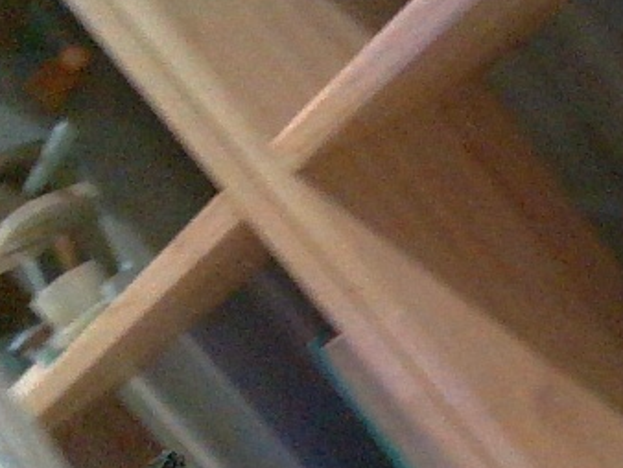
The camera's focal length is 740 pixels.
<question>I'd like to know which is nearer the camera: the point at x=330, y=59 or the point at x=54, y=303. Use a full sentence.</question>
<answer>From the camera's viewpoint, the closer of the point at x=330, y=59 and the point at x=54, y=303 is the point at x=330, y=59.</answer>
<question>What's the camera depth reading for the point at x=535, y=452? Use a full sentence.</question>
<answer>From the look of it, the point at x=535, y=452 is 34.8 cm from the camera.</answer>
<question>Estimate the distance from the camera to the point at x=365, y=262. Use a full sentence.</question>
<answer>The z-distance from the camera to the point at x=365, y=262 is 34.9 cm.</answer>
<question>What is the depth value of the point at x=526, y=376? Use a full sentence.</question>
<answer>The camera depth at the point at x=526, y=376 is 38.5 cm.</answer>
